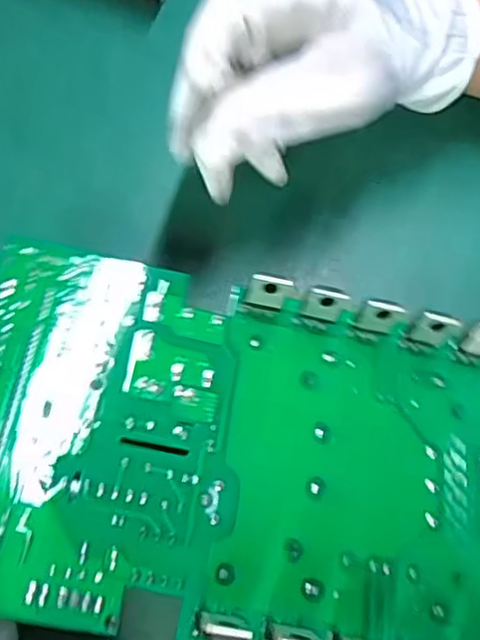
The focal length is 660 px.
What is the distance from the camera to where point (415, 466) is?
0.887 feet

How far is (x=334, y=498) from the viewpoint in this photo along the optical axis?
0.259 m

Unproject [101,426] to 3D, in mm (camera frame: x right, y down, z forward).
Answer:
(-50, 37, 247)

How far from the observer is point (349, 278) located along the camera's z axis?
0.326 meters

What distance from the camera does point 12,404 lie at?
243 mm

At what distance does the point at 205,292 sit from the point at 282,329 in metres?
0.059

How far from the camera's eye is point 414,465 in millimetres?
270

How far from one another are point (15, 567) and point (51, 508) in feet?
0.064

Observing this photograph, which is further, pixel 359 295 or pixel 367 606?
pixel 359 295

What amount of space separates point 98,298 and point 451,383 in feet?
0.491

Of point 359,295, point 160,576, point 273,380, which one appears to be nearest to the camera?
point 160,576

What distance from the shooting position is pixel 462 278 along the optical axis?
324 millimetres

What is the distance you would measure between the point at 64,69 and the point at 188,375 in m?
0.194

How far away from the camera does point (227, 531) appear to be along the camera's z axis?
247 mm

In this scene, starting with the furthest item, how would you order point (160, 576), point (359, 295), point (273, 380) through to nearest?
1. point (359, 295)
2. point (273, 380)
3. point (160, 576)

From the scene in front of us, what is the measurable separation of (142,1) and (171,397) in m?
0.237

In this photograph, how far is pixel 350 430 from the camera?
269 millimetres

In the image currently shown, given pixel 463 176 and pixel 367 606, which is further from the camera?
pixel 463 176

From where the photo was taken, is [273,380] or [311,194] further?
[311,194]

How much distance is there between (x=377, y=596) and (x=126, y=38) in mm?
297

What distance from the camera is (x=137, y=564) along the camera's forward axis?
238 mm

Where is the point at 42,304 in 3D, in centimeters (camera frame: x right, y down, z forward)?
(-7.6, -0.7, 25.6)

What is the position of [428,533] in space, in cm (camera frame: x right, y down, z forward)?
(7.0, 7.7, 26.2)
